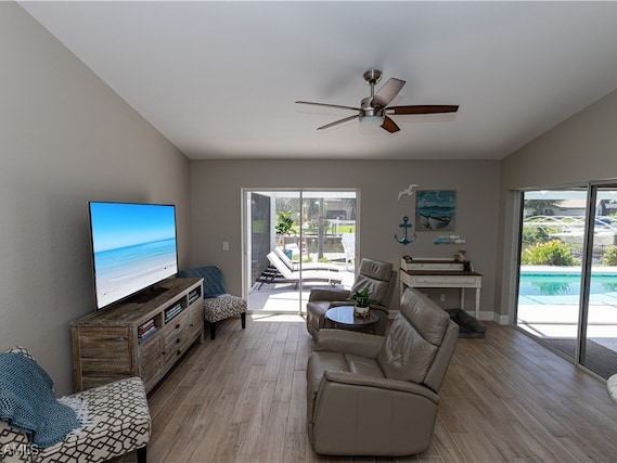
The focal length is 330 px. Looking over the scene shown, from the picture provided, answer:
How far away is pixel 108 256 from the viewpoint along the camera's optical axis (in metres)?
2.65

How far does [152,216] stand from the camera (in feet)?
11.2

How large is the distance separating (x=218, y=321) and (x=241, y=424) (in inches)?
79.1

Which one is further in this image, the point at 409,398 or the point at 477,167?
the point at 477,167

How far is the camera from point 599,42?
7.92ft

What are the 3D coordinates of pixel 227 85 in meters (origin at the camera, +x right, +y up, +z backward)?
(-0.74, 1.34, -3.03)

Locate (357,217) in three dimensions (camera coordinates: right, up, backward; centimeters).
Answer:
(77, 22, -518)

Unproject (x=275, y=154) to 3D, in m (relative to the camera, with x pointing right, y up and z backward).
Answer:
(-0.48, 1.13, -4.87)

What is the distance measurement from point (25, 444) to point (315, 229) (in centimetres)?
405

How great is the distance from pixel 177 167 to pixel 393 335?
11.9 ft

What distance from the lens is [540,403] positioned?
9.29ft

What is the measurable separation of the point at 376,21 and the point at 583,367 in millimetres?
3926

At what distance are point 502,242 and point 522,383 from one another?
7.31ft

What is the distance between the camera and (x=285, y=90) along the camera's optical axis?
3111mm

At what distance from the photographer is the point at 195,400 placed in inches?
113

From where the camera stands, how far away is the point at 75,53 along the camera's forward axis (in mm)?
2578

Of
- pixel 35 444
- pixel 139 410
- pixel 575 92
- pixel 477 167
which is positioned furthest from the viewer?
pixel 477 167

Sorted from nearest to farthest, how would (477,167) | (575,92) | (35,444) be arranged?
1. (35,444)
2. (575,92)
3. (477,167)

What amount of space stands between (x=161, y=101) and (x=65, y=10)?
3.78ft

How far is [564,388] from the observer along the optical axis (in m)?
3.09

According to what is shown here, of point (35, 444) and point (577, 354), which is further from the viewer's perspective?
point (577, 354)

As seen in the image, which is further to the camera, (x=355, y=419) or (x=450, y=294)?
(x=450, y=294)

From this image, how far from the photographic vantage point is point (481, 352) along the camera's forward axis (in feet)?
12.7
